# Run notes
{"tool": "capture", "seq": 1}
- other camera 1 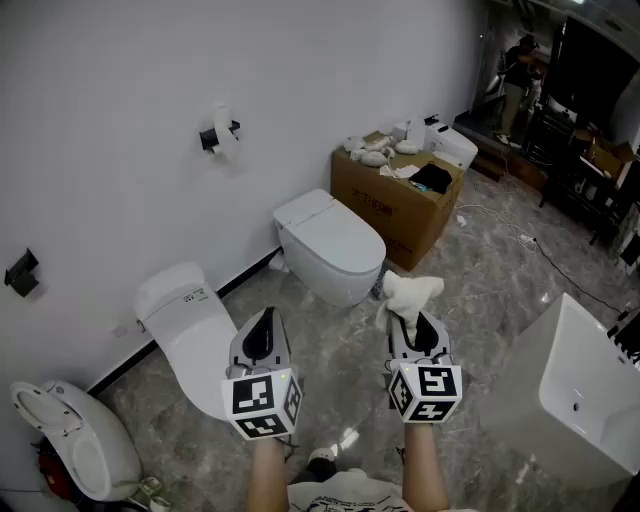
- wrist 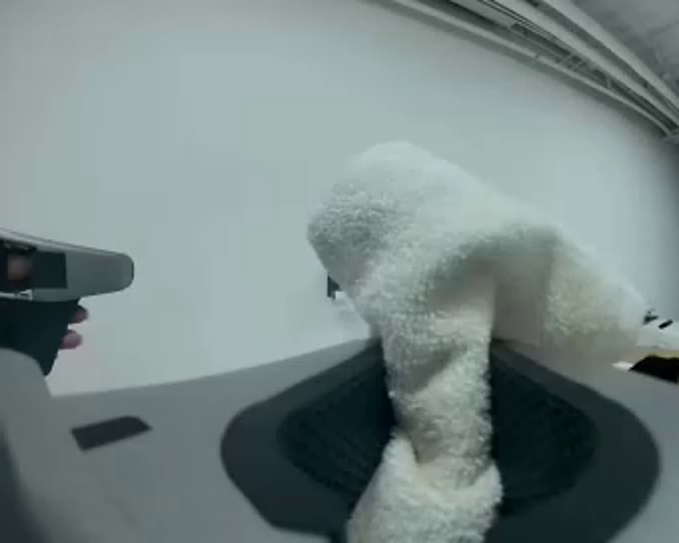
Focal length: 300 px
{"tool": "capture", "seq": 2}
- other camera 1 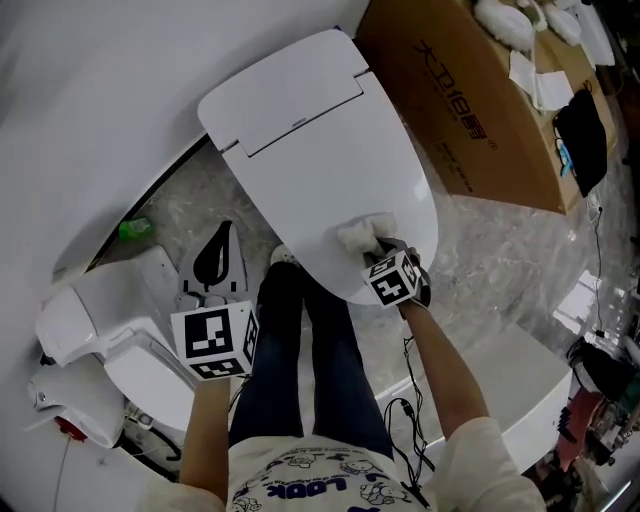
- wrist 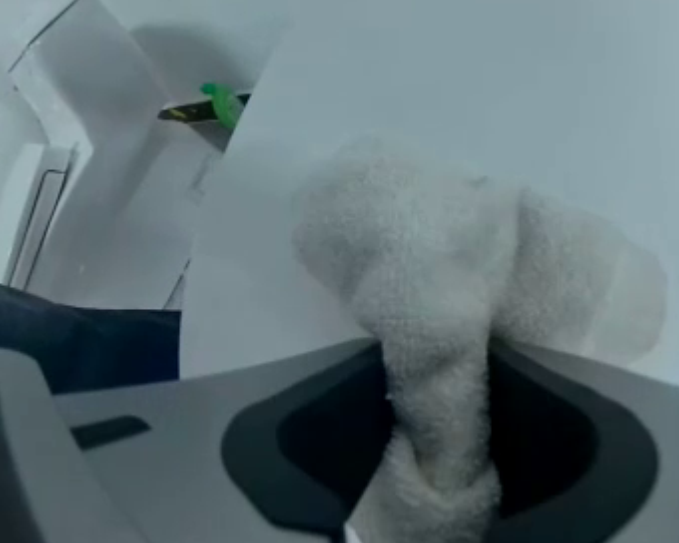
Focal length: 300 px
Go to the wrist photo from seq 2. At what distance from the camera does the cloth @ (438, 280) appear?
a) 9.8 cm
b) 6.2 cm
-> a)
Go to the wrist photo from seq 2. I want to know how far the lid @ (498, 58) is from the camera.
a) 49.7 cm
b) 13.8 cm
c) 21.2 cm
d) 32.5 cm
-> b)
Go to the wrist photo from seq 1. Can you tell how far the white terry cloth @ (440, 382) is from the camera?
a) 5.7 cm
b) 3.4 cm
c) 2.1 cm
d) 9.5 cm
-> d)
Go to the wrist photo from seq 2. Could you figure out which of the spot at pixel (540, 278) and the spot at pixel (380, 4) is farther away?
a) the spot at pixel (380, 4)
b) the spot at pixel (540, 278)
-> a)
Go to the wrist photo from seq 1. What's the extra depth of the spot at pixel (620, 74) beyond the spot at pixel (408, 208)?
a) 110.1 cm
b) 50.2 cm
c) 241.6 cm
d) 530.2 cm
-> a)
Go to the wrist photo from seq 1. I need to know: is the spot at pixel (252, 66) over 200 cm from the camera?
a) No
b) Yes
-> a)
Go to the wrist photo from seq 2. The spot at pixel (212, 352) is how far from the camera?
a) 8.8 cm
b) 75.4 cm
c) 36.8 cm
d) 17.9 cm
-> d)
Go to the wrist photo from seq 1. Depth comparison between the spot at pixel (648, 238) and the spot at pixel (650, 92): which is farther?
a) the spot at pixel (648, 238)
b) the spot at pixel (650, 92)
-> a)
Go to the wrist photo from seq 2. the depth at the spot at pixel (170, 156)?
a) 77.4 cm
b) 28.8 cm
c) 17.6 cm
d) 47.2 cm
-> a)
